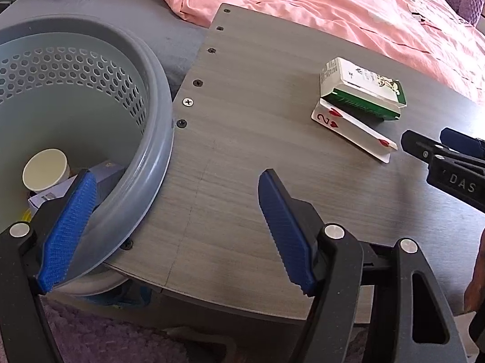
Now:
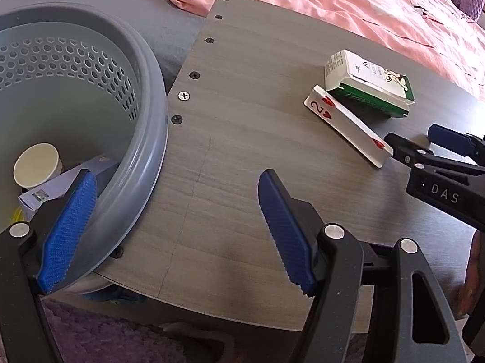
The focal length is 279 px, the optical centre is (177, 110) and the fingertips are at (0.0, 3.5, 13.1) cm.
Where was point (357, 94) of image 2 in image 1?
[350, 99]
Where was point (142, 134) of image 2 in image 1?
[150, 136]
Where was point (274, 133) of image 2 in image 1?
[275, 136]
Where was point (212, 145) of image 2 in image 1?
[215, 146]
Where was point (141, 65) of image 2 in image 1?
[148, 73]
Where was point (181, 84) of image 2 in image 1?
[185, 91]
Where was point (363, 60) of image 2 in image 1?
[356, 66]
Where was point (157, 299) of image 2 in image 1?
[164, 288]
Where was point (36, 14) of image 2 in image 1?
[45, 24]
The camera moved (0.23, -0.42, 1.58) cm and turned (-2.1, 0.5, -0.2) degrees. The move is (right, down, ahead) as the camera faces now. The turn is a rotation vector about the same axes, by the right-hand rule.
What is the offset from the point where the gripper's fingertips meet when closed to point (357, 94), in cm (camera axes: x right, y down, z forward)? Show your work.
Same point in image 1: (350, 99)
Lens distortion: too large to triangulate
Depth by eye: about 18.7 cm
Right of the camera: about 14.3 cm
Down from the camera: about -1.2 cm
Offset = (right, down, depth) - fingertips = (14.3, -1.2, 18.7) - (0.0, 3.5, 13.1) = (14.3, -4.7, 5.6) cm
Between the fingers? no
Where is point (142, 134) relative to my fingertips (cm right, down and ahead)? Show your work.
Same point in image 1: (150, 136)
Lens distortion: small
Without the rotation = (150, 136) rotated by (2.1, -0.5, 0.2) degrees = (148, 126)
Disparity in y = 126 - 134 = -8 px, too small to triangulate
Depth by eye: about 14.9 cm
Right of the camera = (x - centre x) * depth / focal length = (142 - 177) * 14.9 / 279 = -1.9 cm
Down from the camera = (y - centre y) * depth / focal length = (134 - 110) * 14.9 / 279 = 1.3 cm
Offset = (right, down, depth) - fingertips = (-1.9, 1.3, 14.9) - (0.0, 3.5, 13.1) = (-1.9, -2.2, 1.8) cm
Between the fingers? no
